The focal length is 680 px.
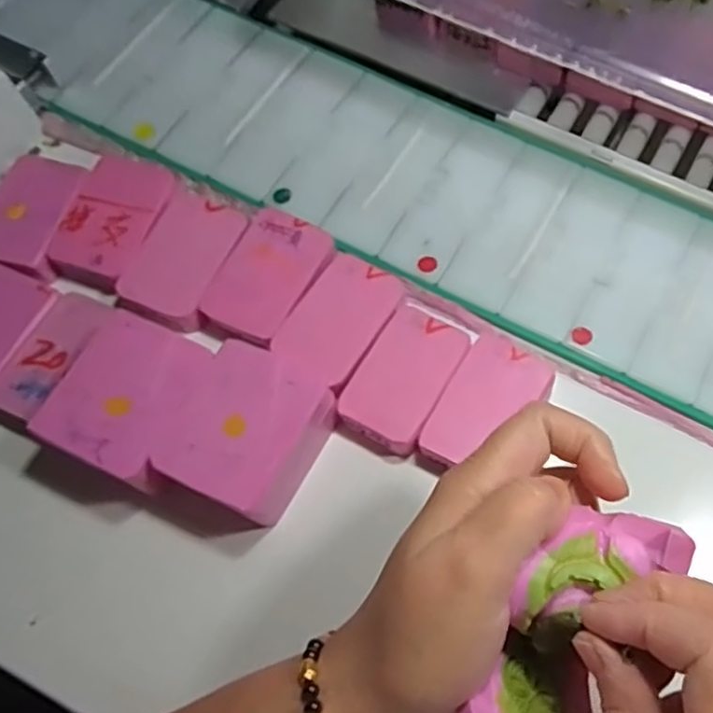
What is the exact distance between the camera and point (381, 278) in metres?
0.376

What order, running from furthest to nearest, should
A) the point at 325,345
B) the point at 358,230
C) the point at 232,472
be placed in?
1. the point at 358,230
2. the point at 325,345
3. the point at 232,472

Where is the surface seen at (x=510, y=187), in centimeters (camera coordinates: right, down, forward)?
(9.4, -9.8, 40.1)

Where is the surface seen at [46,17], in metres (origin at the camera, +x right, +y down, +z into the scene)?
(-0.186, -0.210, 0.504)

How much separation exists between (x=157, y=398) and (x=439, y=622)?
0.190 m

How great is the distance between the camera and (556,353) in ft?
1.173

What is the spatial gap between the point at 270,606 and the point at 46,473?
0.442 feet

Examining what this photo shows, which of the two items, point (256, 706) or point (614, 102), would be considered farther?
point (614, 102)

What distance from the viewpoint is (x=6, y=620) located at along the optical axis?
1.123 ft

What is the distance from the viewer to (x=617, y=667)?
184 millimetres

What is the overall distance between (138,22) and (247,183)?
0.147 m

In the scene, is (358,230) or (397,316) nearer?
(397,316)

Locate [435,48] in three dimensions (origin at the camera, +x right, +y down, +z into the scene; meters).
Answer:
(0.058, -0.200, 0.470)

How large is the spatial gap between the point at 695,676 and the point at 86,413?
28.3 cm

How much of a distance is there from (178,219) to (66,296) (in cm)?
7.0

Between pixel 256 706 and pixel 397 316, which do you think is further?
pixel 397 316

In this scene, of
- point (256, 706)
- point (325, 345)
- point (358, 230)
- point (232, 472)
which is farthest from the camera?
point (358, 230)

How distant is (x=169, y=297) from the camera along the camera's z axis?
38.8 centimetres

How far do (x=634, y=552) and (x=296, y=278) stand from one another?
0.232 meters

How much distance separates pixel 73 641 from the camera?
339 millimetres

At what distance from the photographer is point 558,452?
0.780ft

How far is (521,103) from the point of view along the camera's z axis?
0.437 meters

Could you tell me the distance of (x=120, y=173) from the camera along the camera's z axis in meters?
0.431
